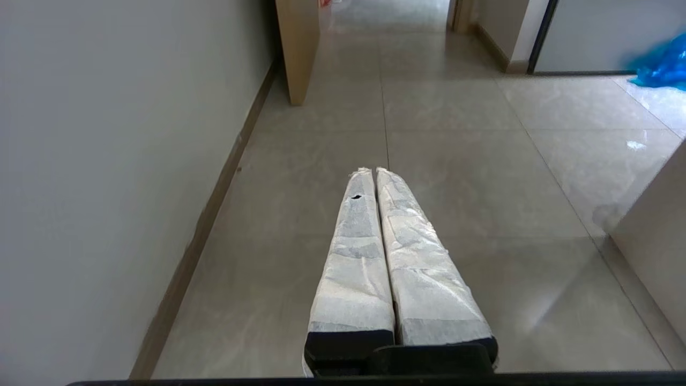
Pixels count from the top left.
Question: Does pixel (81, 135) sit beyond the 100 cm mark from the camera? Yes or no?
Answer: No

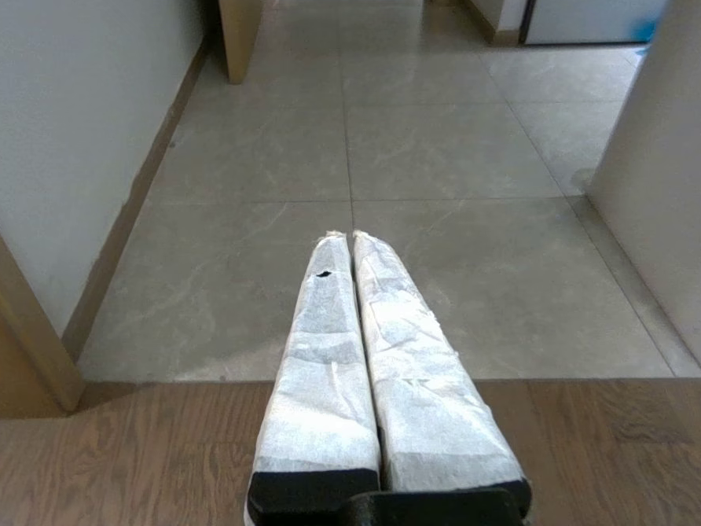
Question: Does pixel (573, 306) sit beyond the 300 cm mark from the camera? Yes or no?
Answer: No

